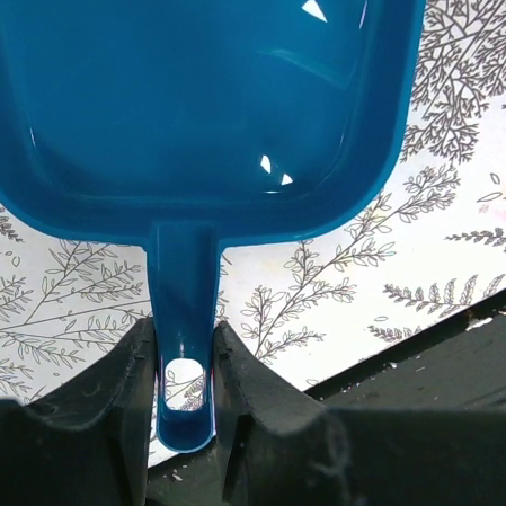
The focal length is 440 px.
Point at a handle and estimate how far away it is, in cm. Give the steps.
Position in the image: (183, 253)
Edges: (183, 222), (183, 451)
Apparent size = 451 - 222 = 229 px
Physical size ≈ 7.4 cm
Depth = focal length · physical size / apparent size = 440 · 7.4 / 229 = 14.2 cm
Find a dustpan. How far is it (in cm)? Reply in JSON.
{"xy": [185, 129], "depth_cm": 14.0}
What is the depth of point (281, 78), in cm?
13.2
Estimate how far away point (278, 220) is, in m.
0.13
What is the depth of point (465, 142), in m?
0.14
